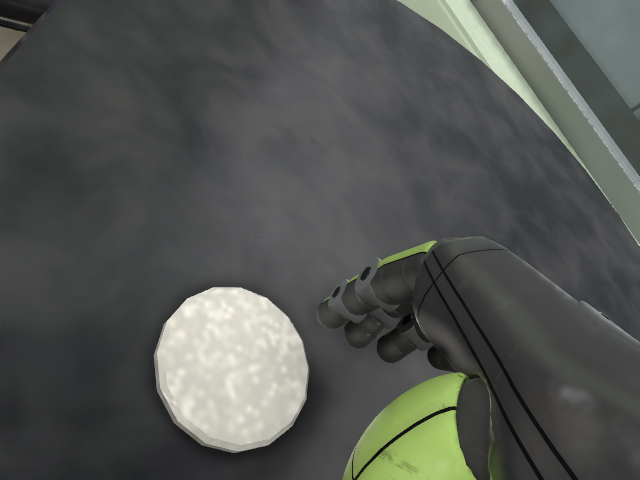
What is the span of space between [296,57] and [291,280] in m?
0.186

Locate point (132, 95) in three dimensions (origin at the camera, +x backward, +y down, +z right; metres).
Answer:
(-0.246, -0.075, -0.097)

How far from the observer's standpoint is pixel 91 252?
0.195 m

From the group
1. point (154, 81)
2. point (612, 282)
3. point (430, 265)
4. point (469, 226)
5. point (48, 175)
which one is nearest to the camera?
point (430, 265)

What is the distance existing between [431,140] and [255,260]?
0.755 feet

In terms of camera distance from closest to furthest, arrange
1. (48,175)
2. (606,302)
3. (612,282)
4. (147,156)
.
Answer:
1. (48,175)
2. (147,156)
3. (606,302)
4. (612,282)

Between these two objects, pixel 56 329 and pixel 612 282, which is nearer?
pixel 56 329

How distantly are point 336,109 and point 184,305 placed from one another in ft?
0.668

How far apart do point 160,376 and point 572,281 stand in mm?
380

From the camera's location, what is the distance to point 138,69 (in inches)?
10.11

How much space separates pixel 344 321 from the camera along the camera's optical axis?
209 millimetres

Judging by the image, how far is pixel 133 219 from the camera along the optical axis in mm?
212

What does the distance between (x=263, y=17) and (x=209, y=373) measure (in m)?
0.270

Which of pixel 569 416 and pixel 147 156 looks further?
pixel 147 156

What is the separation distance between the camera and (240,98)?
29.2 cm

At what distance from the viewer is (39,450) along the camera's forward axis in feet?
0.505

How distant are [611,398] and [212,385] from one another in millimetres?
149

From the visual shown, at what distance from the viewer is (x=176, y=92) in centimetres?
26.4

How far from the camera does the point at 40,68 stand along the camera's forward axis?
0.223 meters

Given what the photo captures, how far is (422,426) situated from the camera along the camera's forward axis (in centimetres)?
9.3

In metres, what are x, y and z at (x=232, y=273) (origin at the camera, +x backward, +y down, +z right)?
(-0.228, 0.016, -0.042)

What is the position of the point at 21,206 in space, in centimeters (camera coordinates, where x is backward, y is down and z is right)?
(-18.8, -1.3, -11.8)

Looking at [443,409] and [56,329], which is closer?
[443,409]
